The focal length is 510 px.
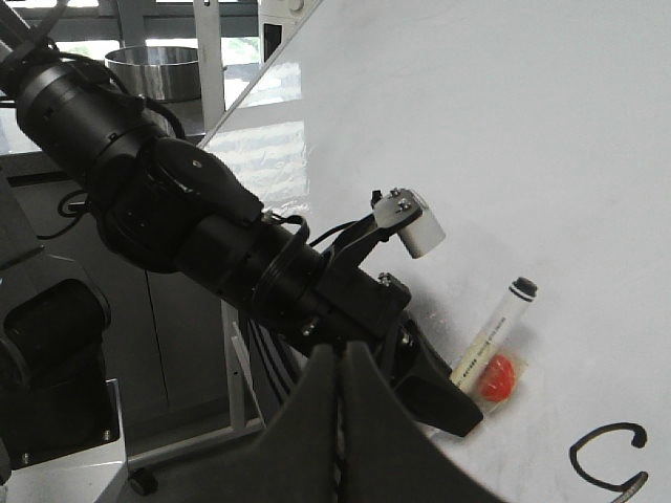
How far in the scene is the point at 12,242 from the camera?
0.42m

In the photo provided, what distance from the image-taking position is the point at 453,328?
15.00 inches

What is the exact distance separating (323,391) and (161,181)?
0.665ft

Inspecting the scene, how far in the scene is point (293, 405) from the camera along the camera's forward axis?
3.38 inches

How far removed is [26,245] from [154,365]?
2.851 ft

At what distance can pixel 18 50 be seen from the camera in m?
0.28

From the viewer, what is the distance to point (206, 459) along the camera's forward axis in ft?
4.50

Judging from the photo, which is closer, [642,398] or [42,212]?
[642,398]

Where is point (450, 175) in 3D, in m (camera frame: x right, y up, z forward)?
(0.097, 0.057, 0.451)

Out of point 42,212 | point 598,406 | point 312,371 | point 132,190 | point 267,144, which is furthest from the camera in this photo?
point 42,212

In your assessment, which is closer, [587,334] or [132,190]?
[132,190]

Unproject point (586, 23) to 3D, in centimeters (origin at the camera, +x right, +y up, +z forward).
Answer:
(19.5, 17.1, 40.9)

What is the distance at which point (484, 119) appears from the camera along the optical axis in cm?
45.0

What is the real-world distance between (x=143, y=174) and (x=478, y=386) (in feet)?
0.78

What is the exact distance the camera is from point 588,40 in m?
0.40

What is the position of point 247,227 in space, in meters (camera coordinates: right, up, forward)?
(-0.050, 0.007, 0.281)

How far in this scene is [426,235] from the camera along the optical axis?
0.28 metres

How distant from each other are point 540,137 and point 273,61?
0.52 m

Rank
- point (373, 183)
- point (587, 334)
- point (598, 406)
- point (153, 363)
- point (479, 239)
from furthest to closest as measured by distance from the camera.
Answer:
point (153, 363) → point (373, 183) → point (479, 239) → point (587, 334) → point (598, 406)

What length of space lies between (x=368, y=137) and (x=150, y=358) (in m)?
0.90

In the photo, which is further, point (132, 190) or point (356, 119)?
point (356, 119)

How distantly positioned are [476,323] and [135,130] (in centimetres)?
25.7

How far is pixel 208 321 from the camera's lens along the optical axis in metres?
1.21
